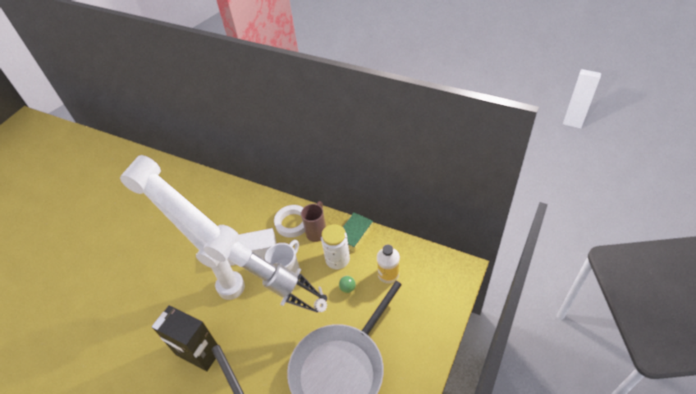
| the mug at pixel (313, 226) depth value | 5.0 ft |
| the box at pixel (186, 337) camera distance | 4.0 ft |
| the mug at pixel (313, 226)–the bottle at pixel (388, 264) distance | 0.9 ft |
